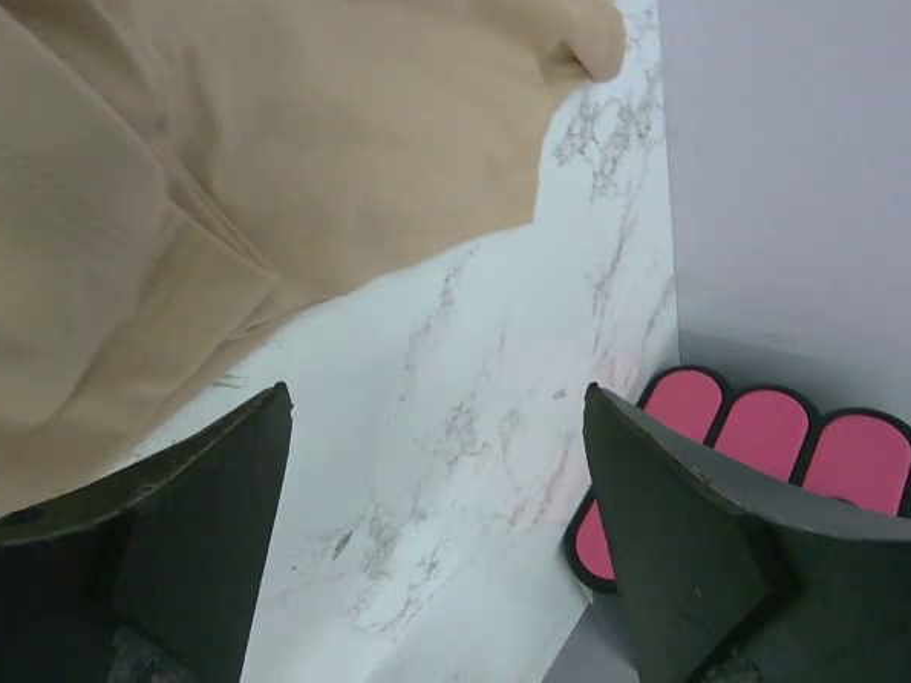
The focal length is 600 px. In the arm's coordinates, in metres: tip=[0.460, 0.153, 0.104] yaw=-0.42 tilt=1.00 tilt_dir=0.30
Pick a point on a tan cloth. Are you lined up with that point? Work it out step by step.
Tan cloth: at (212, 138)
Going straight down, the gripper lands at: (256, 338)
Offset right in the image: about -0.013 m
Offset up in the image: about 0.064 m
Image right, in the arm's axes = (cos(yaw), sin(yaw)) = (cos(-0.42), sin(-0.42)) = (0.913, -0.408)
Image up, in the arm's axes = (-sin(yaw), cos(yaw)) = (0.408, 0.913)
Move = offset right * image right + offset up * image up = -0.013 * (0.913, -0.408) + 0.064 * (0.408, 0.913) = (0.014, 0.064) m
Goal = tip + move = (0.460, 0.153) + (0.014, 0.064) = (0.474, 0.217) m
Length of the move = sqrt(0.014^2 + 0.064^2) = 0.066 m
Lined up (within 0.02 m)? 0.066 >= 0.02, so no
